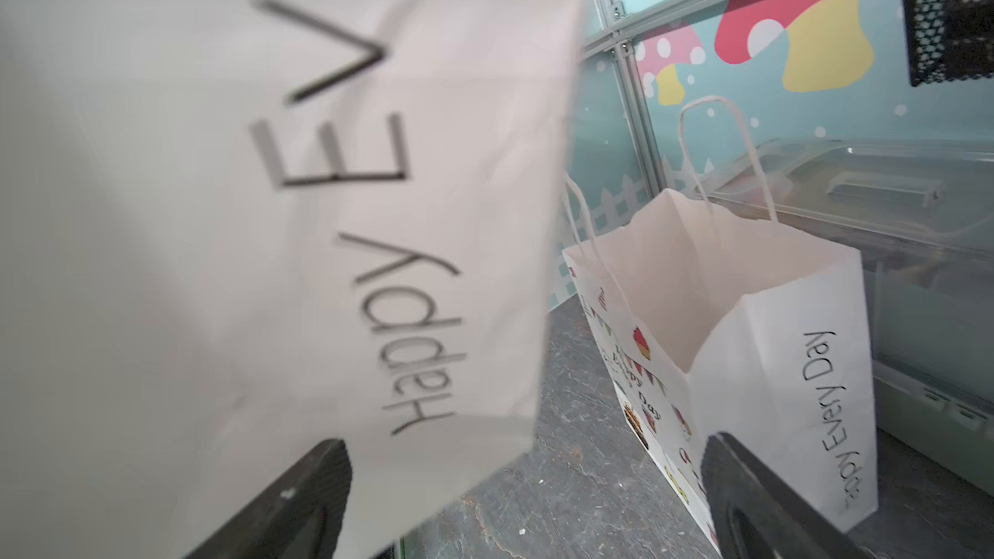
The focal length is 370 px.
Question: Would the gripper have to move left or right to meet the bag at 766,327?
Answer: right

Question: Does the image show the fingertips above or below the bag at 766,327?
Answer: below

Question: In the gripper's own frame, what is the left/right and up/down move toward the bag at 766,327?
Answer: 15.8 centimetres right, then 5.9 centimetres down

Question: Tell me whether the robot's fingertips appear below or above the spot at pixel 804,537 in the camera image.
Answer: above

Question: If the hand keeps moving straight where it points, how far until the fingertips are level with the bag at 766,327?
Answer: 13.8 centimetres

